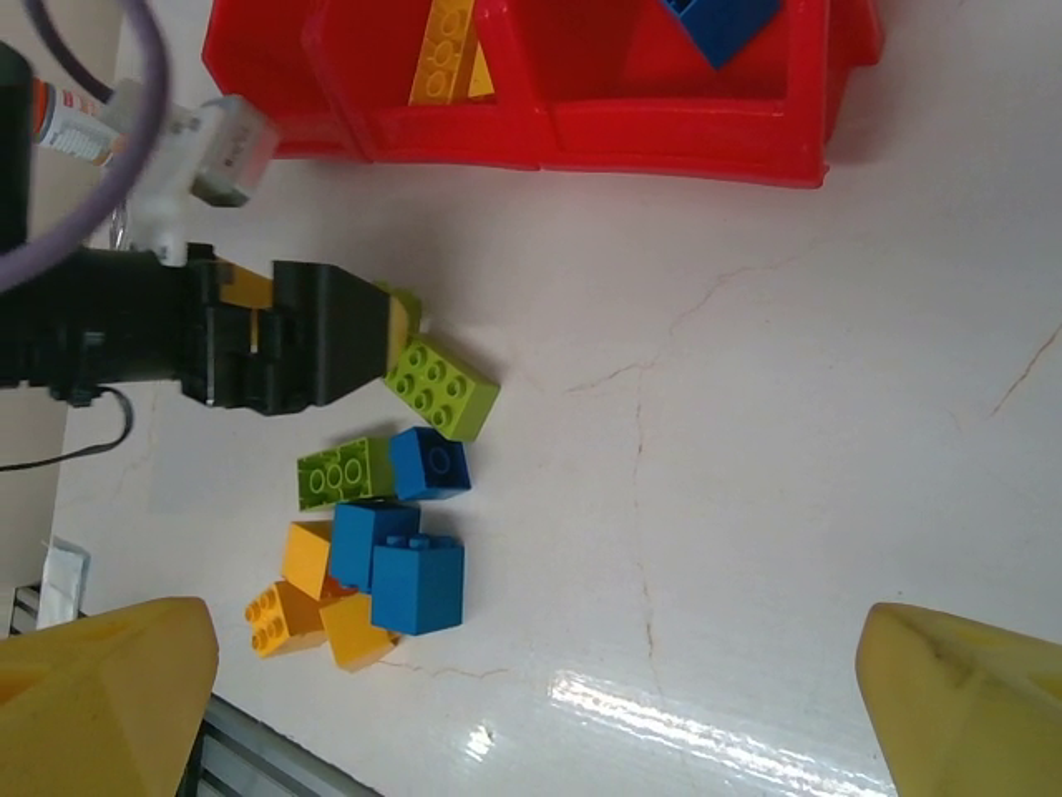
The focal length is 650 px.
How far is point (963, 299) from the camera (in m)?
0.208
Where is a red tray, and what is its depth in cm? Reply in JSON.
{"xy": [647, 108], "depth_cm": 23.4}
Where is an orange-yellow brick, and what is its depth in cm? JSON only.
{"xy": [282, 615], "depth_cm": 34.5}
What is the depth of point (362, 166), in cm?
41.0
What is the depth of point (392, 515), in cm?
32.7
